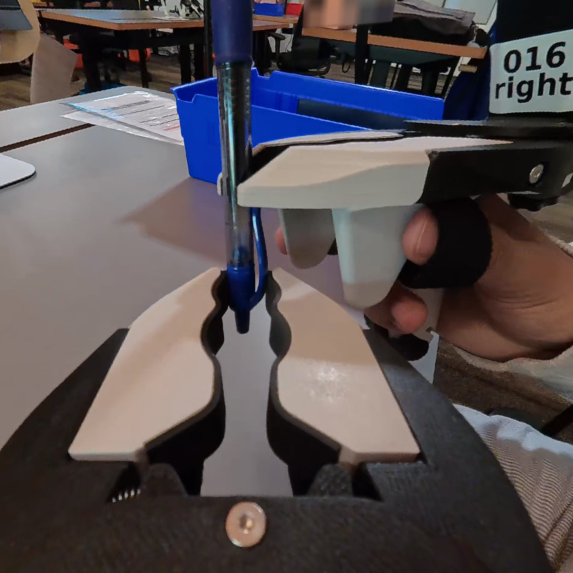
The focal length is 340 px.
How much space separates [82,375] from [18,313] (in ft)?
0.708

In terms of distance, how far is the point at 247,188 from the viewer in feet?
0.330

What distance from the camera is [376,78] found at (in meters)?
1.610

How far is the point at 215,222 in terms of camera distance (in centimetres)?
36.2

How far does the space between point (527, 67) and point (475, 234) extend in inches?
3.65

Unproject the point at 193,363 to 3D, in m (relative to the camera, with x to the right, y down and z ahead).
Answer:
(-0.024, 0.019, 0.081)

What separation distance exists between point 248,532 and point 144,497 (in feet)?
0.057

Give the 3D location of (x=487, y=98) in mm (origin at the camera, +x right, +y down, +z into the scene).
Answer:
(904, -865, 1689)

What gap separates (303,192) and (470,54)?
1.708 m

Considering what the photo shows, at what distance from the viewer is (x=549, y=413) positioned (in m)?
1.158

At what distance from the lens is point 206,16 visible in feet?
3.382

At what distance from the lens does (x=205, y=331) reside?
9.2 centimetres

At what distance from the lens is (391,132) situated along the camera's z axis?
0.526 ft

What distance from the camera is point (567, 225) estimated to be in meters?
2.232

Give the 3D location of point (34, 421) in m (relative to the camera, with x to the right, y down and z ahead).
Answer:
(-0.053, 0.028, 0.063)

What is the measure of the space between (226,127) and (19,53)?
40.4 centimetres

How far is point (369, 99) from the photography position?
49.5cm
